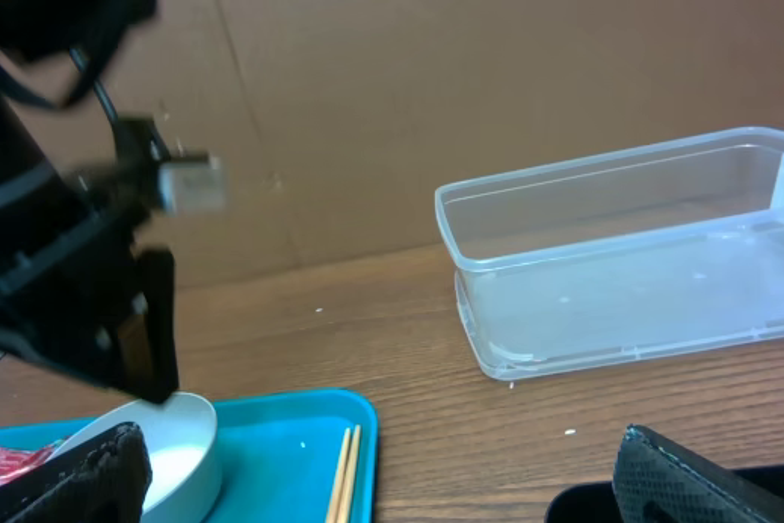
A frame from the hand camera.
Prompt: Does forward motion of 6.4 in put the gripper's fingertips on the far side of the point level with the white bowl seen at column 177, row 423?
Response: No.

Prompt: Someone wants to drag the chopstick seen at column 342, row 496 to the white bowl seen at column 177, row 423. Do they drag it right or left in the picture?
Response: Left.

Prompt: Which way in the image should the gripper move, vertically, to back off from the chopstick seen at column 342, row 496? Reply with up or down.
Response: Up.

